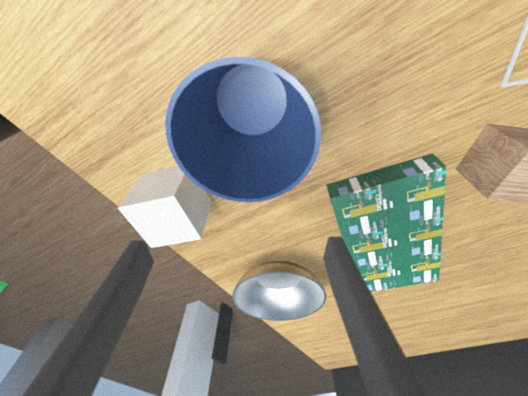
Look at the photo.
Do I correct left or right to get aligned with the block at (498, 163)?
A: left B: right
B
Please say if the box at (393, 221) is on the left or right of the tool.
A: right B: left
A
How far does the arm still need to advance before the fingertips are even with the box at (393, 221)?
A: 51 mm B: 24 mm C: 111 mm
C
